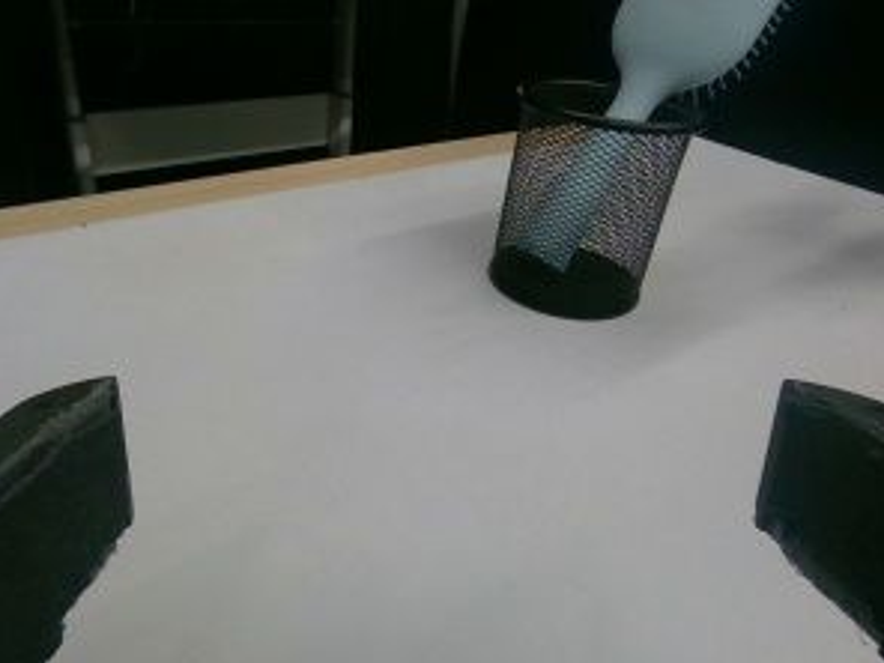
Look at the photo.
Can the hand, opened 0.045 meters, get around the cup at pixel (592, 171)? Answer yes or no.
no

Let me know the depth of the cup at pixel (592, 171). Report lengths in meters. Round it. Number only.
0.29

